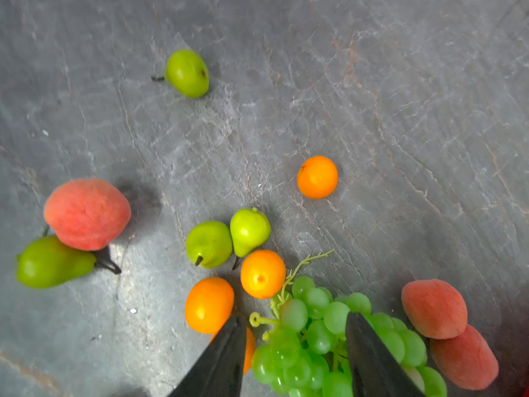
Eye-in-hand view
Judging by the image, how wide do you think the small orange near column 262, row 276 is? Answer in cm.
About 3.2 cm across.
the depth at the small orange near column 262, row 276? Answer in cm.
I'd say 15.3 cm.
What is the distance between the pink-red peach near column 434, row 305 and the small orange near column 262, row 276, measured point to point? Answer in cm.
Somewhere around 12.8 cm.
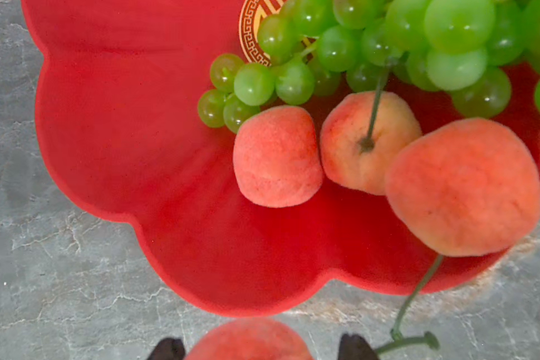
Judging by the image, how wide do you think the pink-red peach near column 274, row 158 is? Answer in cm.
About 3.7 cm across.
the depth at the pink-red peach near column 274, row 158? Answer in cm.
I'd say 15.5 cm.
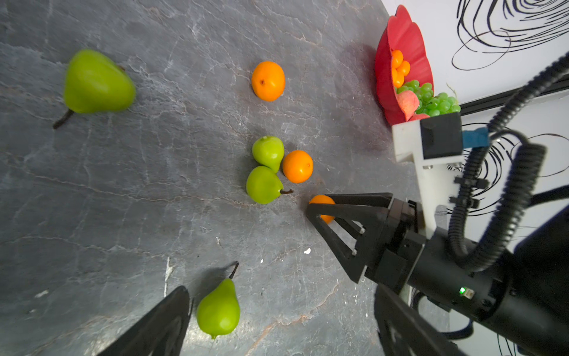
Judging by the image, how wide do you think the smooth round orange near column 267, row 80 is? Answer in cm.
About 3.2 cm across.
the depth at the small orange near column 404, row 68? Answer in cm.
I'd say 41.4 cm.
